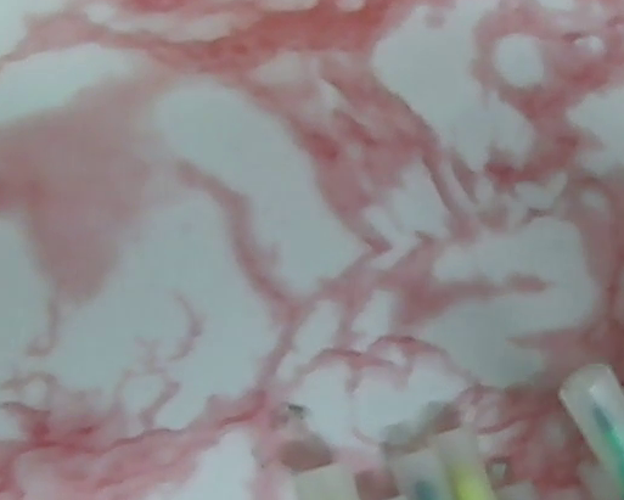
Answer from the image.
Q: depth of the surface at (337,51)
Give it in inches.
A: The camera is 11 inches from the surface at (337,51).
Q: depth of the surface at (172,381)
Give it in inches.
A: The camera is 9 inches from the surface at (172,381).
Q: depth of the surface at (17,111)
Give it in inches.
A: The camera is 9 inches from the surface at (17,111).
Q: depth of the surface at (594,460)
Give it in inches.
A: The camera is 11 inches from the surface at (594,460).
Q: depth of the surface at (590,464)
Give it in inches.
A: The camera is 11 inches from the surface at (590,464).
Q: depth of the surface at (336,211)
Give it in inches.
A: The camera is 10 inches from the surface at (336,211).
